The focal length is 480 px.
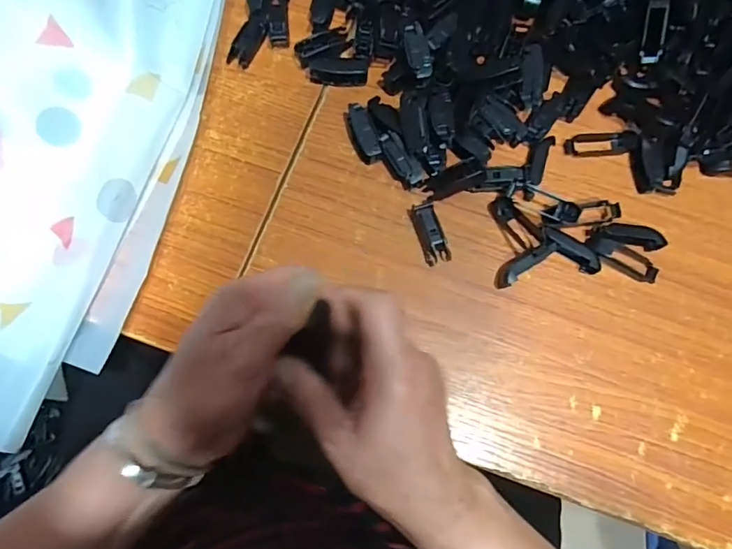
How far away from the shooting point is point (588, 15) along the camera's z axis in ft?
1.31

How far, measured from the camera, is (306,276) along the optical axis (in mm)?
258

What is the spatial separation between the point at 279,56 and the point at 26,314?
0.28m

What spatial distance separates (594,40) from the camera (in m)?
0.40

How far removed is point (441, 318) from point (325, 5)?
0.29 m

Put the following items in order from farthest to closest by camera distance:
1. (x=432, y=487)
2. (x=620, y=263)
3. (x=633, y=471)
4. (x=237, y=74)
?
(x=237, y=74) > (x=620, y=263) > (x=633, y=471) > (x=432, y=487)

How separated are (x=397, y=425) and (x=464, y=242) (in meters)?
0.18

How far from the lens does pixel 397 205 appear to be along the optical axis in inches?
15.15

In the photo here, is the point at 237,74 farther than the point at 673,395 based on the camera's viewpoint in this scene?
Yes

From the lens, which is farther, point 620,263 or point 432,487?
point 620,263

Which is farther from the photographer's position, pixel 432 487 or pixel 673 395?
pixel 673 395

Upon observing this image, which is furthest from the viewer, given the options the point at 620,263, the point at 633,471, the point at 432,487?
the point at 620,263

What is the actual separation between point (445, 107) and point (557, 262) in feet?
0.49

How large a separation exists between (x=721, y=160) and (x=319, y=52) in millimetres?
339

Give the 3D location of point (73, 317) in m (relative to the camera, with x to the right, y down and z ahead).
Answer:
(-0.206, 0.030, 0.339)

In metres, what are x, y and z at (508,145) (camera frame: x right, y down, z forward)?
(0.117, -0.107, 0.397)

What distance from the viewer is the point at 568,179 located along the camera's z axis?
1.298 ft

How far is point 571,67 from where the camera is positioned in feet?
1.34

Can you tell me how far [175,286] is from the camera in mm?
364

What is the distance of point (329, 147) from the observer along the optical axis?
39.6 cm

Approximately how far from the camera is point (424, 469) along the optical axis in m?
0.25

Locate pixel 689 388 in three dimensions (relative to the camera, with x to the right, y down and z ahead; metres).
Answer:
(0.236, 0.083, 0.351)

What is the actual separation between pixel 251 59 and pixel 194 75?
0.164ft
